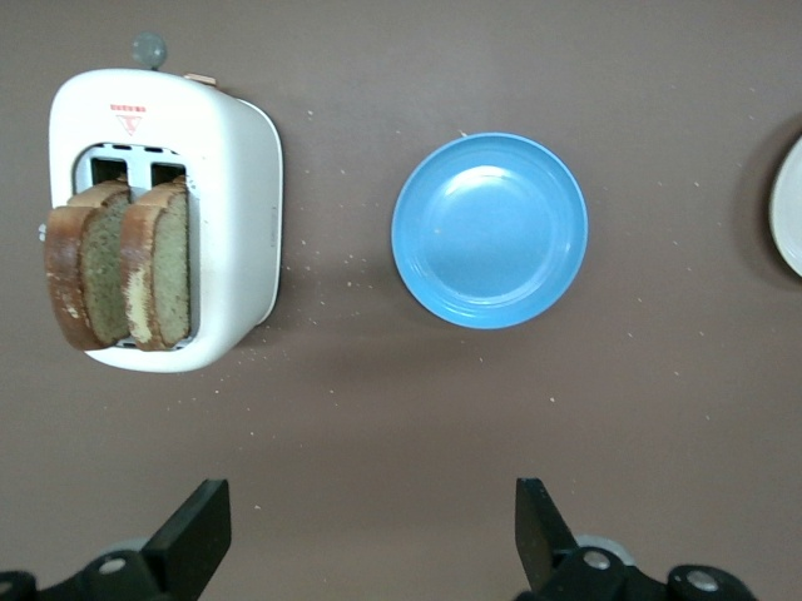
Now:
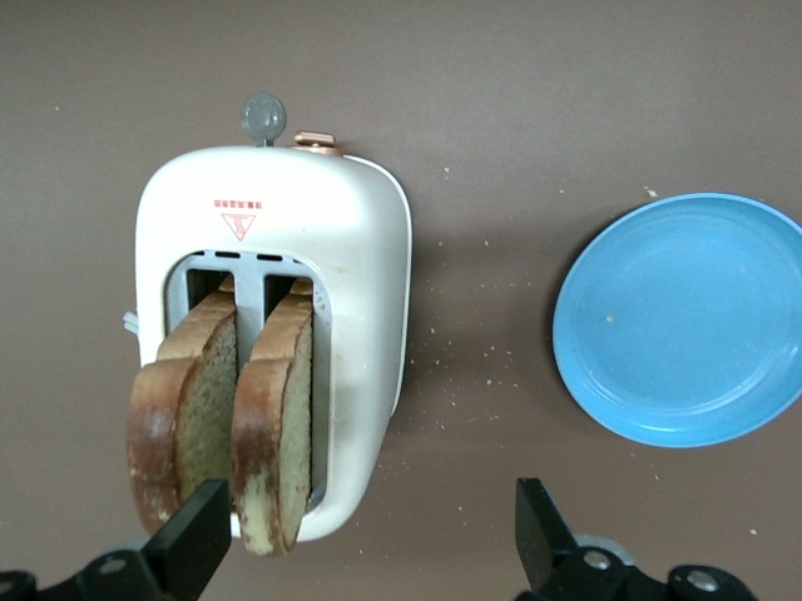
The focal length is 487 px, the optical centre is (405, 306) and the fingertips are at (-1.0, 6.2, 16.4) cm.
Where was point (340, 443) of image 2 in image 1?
[208, 289]
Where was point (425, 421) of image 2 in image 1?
[300, 318]
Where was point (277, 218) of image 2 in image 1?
[158, 120]
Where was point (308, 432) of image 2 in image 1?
[186, 281]
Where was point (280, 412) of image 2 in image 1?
[152, 232]
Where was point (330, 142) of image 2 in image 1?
[213, 83]
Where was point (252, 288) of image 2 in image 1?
[141, 173]
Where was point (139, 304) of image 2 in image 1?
[53, 182]
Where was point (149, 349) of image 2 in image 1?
[61, 202]
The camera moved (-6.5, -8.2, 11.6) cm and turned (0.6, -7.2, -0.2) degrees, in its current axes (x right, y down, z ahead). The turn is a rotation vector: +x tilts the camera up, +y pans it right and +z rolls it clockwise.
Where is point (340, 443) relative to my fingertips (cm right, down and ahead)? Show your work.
In image 1: (208, 289)
Lens distortion: small
With the camera's turn undone = (208, 289) rotated by (-0.6, 7.2, 0.2) degrees = (276, 294)
Parallax in y = 294 - 443 = -149 px
Pixels from centre = 294 - 306 = -12 px
Depth = (focal length * move down - pixels from centre * move ahead) / parallax = (487 * (-8.2) - (-12) * 11.6) / (-149) = (-3993.4 - (-139.2)) / (-149) = -3854.2 / (-149) = 25.9 cm
Right of the camera = (x - centre x) * depth / focal length = (340 - 405) * 25.9 / 487 = -3.5 cm
Down from the camera = (y - centre y) * depth / focal length = (443 - 306) * 25.9 / 487 = 7.3 cm
Offset = (right, down, depth) - fingertips = (-3.5, 7.3, 25.9) - (-1.0, 6.2, 16.4) = (-2.5, 1.1, 9.5) cm
Between the fingers? no
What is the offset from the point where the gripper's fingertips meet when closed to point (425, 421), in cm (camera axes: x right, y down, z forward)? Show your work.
In image 1: (300, 318)
Lens distortion: small
With the camera's turn undone = (300, 318) rotated by (-0.6, 7.2, 0.2) degrees = (363, 323)
Parallax in y = 323 - 421 = -98 px
Pixels from centre = 323 - 306 = 17 px
Depth = (focal length * move down - pixels from centre * move ahead) / parallax = (487 * (-8.2) - 17 * 11.6) / (-98) = (-3993.4 - 197.2) / (-98) = -4190.6 / (-98) = 42.8 cm
Right of the camera = (x - centre x) * depth / focal length = (425 - 405) * 42.8 / 487 = 1.8 cm
Down from the camera = (y - centre y) * depth / focal length = (421 - 306) * 42.8 / 487 = 10.1 cm
Offset = (right, down, depth) - fingertips = (1.8, 10.1, 42.8) - (-1.0, 6.2, 16.4) = (2.8, 3.9, 26.4) cm
Between the fingers? no
